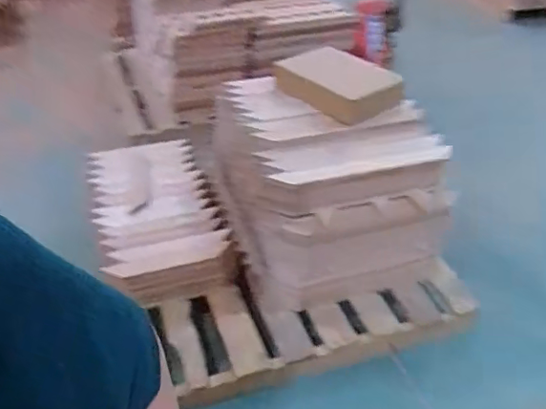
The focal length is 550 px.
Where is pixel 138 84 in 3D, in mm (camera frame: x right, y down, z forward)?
(-696, -622, 2849)

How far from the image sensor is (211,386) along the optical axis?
5.193 ft

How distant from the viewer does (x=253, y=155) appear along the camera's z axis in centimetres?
166.1

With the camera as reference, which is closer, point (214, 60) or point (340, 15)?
point (214, 60)

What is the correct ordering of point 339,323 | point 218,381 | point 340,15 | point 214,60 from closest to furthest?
point 218,381, point 339,323, point 214,60, point 340,15

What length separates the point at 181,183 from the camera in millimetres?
2061

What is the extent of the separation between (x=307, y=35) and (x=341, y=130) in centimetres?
119.3

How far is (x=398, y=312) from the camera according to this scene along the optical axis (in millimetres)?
1910

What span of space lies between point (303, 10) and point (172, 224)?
136.9 centimetres

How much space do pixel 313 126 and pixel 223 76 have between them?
37.25 inches

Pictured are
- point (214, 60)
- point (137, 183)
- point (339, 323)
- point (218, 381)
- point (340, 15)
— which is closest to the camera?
point (218, 381)

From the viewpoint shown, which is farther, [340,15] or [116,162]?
[340,15]

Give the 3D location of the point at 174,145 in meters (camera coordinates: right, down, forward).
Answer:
(-0.396, -0.236, 2.203)

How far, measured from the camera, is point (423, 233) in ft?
5.76

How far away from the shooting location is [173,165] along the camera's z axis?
211.5cm

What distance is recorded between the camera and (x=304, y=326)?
1748 mm

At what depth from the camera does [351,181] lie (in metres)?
1.59

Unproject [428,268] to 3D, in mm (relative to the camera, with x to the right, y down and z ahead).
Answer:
(521, 213, 1844)

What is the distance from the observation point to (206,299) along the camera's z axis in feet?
5.72

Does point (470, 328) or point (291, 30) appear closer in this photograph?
point (470, 328)

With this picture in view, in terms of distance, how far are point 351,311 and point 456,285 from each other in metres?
0.42

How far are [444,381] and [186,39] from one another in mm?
1871

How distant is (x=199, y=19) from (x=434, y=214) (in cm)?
151.0
